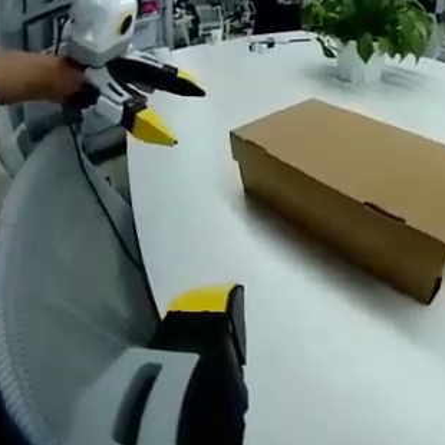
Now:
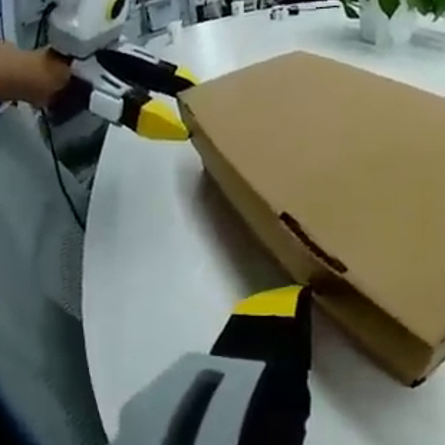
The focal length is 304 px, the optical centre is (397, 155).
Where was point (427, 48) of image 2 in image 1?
[395, 84]
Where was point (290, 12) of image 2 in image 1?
[268, 45]
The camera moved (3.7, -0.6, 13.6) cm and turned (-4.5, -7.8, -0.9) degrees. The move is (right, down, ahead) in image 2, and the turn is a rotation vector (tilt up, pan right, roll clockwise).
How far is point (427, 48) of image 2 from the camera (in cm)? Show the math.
In image 1: (395, 84)
Lens distortion: too large to triangulate
Depth by eye: about 70.6 cm
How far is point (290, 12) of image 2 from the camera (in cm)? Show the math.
In image 1: (268, 45)
Lens distortion: too large to triangulate
Depth by eye: about 116.6 cm
